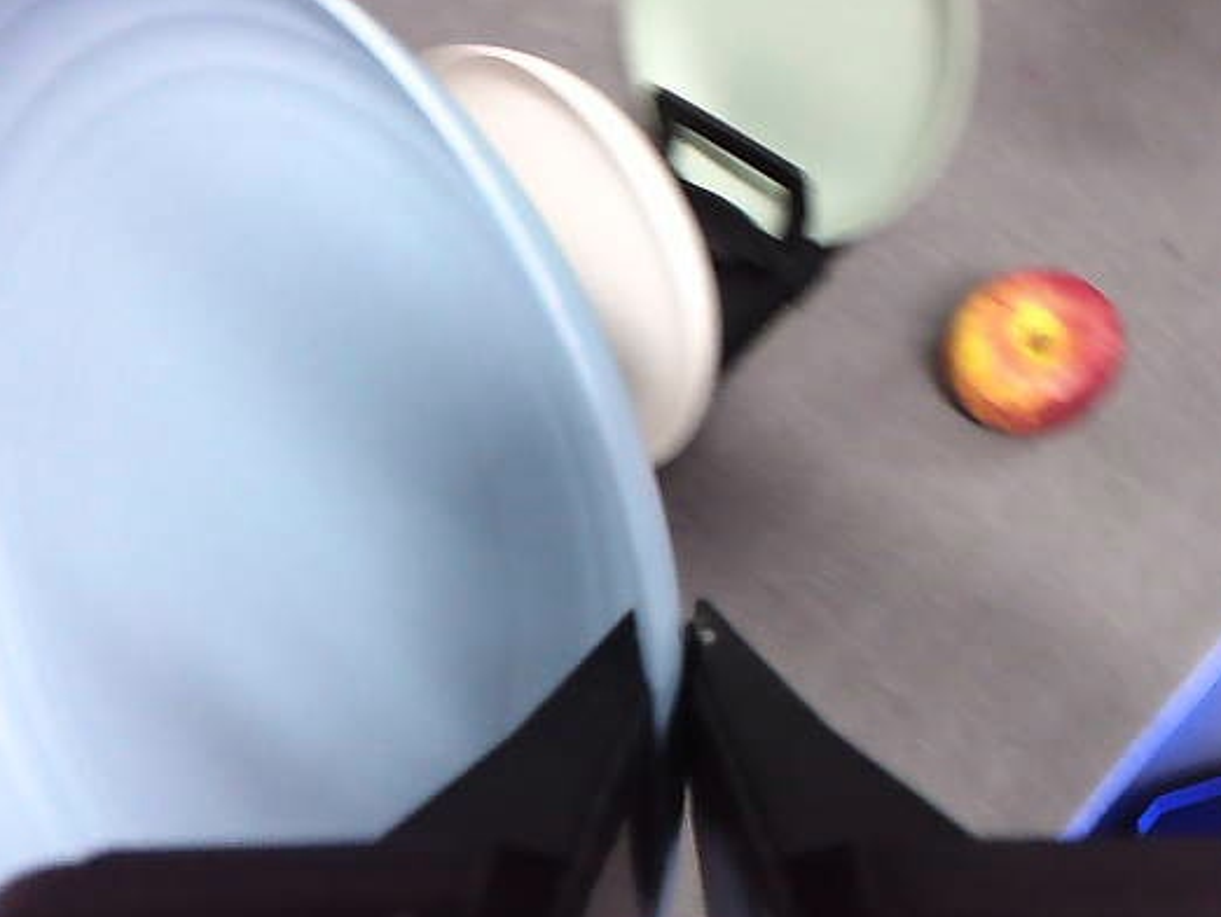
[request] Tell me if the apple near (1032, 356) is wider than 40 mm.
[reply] Yes.
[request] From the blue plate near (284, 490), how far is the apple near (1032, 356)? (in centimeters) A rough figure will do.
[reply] About 36 cm, straight-line.
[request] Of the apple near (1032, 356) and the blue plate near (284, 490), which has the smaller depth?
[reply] The blue plate is nearer the lens.
